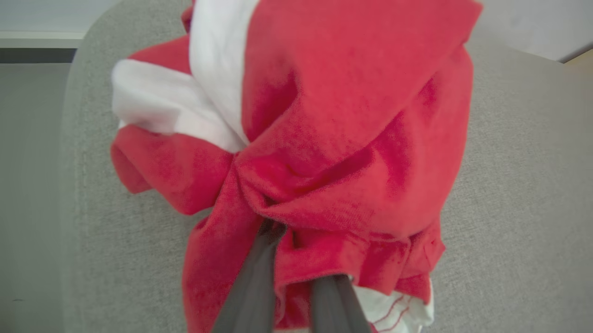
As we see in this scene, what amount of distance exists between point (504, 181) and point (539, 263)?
0.055 m

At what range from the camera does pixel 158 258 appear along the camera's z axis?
0.116 m

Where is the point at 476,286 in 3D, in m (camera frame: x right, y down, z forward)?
(0.099, 0.056, 0.120)

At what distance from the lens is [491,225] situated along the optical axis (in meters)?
0.131

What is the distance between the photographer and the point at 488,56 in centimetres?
18.9

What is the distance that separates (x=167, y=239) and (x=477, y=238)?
0.171 metres

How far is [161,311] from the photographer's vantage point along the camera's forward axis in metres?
0.111

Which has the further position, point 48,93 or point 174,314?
point 48,93

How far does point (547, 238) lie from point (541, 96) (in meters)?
0.136

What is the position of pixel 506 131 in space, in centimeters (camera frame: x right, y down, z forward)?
(15.0, -3.8, 15.6)

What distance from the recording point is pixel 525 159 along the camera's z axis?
0.153m

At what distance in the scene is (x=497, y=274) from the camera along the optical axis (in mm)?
124

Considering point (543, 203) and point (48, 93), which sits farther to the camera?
point (48, 93)

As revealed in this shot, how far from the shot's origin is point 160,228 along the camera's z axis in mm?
119

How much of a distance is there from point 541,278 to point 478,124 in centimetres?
10.5

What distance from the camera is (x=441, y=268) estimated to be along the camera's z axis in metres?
0.119

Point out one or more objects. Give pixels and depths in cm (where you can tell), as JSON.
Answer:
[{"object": "bunched garment", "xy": [351, 116]}, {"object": "seat", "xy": [519, 185], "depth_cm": 14.4}]

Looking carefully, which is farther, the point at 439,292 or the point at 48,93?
the point at 48,93
